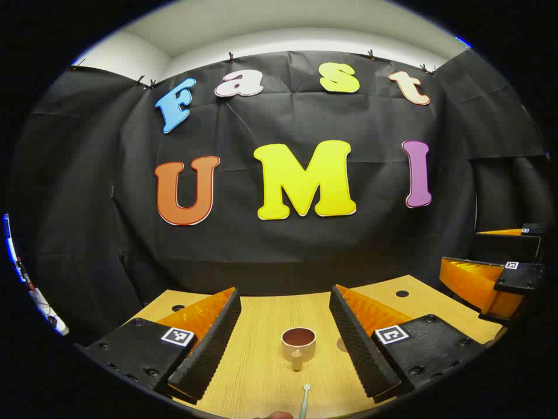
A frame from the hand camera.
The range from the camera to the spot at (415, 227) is 70 cm.
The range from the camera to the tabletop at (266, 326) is 40 cm.
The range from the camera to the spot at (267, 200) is 76 cm.
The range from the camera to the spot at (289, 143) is 77 cm.
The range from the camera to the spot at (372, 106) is 78 cm.
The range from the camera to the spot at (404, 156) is 71 cm.
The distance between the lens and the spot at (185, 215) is 76 cm.
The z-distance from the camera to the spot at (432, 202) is 65 cm.
